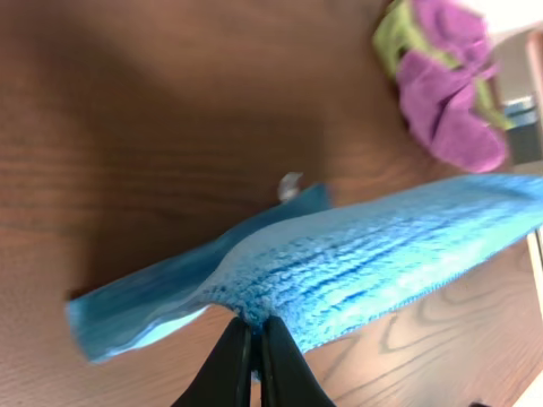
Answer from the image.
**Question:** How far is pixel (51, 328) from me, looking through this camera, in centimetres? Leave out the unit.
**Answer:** 26.2

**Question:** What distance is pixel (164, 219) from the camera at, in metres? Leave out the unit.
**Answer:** 0.327

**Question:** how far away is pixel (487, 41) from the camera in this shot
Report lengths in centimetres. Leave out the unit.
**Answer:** 64.9

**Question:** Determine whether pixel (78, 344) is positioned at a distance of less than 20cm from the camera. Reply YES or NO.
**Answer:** NO

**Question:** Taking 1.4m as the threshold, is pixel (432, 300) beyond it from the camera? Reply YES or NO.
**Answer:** NO

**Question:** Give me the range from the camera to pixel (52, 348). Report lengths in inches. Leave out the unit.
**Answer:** 10.3

